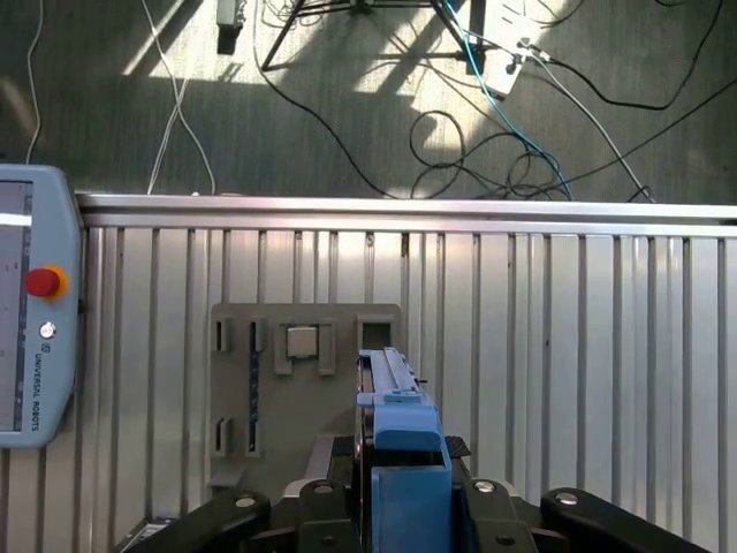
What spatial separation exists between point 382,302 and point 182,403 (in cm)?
24.9

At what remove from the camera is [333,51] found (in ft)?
4.484

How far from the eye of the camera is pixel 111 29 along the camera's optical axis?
1370mm

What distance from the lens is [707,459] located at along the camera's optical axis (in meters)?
0.507

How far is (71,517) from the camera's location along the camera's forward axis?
19.69 inches

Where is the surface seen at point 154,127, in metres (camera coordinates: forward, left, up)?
(1.364, 0.634, 0.464)

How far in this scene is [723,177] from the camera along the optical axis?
137.3cm

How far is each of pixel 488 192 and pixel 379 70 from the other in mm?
492

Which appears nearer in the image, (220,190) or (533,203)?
(533,203)

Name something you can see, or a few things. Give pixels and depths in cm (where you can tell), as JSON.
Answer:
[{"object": "blue-framed disk", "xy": [392, 387]}, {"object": "grey fixture", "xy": [305, 345], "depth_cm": 49.1}, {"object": "grey floor", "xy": [346, 68], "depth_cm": 136.6}, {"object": "slatted metal worktop", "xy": [576, 345], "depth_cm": 51.1}]

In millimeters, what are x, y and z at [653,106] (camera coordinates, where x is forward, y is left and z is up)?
(1384, -882, 537)

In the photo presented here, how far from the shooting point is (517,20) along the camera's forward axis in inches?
53.41

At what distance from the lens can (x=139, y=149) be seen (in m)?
1.363

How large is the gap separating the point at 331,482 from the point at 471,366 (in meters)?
0.419

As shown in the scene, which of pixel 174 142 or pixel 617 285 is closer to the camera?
pixel 617 285

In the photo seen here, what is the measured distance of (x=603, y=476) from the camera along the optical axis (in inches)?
19.91

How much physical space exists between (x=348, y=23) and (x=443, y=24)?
0.947 ft
